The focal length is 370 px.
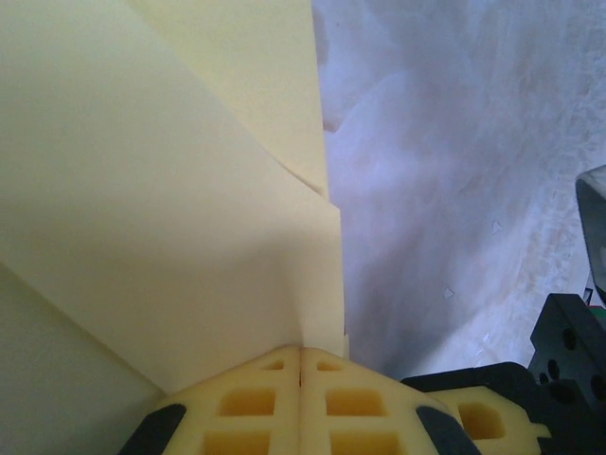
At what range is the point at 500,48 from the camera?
144 millimetres

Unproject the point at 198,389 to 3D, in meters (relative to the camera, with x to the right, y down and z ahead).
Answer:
(-0.019, 0.030, 0.070)

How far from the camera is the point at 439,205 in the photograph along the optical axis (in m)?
0.136

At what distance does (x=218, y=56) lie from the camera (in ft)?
0.207

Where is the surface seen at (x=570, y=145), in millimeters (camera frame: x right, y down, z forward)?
(198, -61, 266)

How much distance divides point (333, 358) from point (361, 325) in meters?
0.034

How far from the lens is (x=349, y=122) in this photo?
3.57 inches

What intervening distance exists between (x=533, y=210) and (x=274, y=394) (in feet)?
0.746

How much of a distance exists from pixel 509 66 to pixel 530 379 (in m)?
0.124

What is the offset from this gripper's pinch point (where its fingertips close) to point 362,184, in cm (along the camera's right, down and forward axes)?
(1.7, -4.7, 0.6)

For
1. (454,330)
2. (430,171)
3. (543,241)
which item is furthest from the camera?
(543,241)

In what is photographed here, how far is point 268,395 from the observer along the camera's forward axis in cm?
7.2

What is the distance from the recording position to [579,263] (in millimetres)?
434

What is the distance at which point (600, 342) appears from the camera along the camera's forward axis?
105 millimetres

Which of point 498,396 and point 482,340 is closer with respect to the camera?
point 498,396

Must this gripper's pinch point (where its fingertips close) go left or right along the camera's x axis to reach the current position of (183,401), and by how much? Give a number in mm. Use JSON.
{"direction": "left", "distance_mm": 21}

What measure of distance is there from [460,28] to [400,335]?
105mm

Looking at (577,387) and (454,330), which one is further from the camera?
(454,330)

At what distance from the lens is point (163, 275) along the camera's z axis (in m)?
0.065

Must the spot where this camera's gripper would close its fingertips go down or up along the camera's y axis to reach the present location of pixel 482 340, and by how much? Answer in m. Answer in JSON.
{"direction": "down", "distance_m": 0.029}

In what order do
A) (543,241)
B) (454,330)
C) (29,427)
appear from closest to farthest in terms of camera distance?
(29,427)
(454,330)
(543,241)

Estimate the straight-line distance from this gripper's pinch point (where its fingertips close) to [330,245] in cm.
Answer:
3.1

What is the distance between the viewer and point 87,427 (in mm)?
61

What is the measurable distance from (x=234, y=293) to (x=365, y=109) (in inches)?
2.19

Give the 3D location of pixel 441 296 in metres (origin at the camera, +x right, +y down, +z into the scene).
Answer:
(0.061, 0.027, 0.156)

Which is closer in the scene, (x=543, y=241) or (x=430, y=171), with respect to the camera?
(x=430, y=171)

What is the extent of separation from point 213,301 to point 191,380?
0.053 ft
